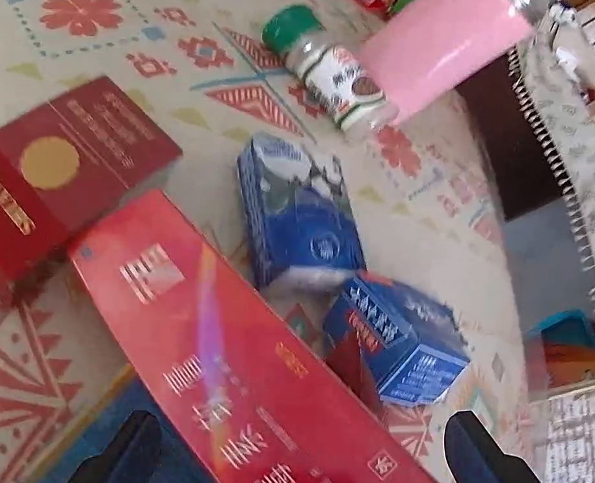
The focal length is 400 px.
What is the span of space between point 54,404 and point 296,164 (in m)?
0.14

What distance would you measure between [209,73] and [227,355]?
0.19 meters

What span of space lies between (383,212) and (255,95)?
11.1 centimetres

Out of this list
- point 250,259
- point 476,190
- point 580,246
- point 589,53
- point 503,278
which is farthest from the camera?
point 589,53

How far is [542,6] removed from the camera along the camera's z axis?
0.20 meters

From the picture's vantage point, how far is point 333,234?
184mm

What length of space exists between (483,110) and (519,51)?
0.28m

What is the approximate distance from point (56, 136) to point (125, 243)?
5.6 cm

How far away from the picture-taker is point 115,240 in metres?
0.12

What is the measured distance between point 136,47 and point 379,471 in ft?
0.77

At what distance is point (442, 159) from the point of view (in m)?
0.35

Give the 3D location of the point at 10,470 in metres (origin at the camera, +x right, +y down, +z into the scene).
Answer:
(-0.098, 0.071, 0.091)

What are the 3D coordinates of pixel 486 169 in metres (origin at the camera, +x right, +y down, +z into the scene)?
(0.215, -0.090, 0.420)

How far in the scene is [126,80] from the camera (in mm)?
187

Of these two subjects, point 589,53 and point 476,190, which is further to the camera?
point 589,53

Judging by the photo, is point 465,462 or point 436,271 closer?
point 465,462

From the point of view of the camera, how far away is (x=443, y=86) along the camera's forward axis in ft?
0.88

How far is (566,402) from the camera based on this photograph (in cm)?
54.5

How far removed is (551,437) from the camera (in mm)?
540

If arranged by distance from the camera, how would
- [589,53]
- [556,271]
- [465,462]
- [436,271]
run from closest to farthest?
[465,462] → [436,271] → [589,53] → [556,271]

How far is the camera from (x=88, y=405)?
11.8cm

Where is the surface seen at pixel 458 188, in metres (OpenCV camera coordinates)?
(0.146, -0.053, 0.346)

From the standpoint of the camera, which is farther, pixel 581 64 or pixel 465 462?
pixel 581 64
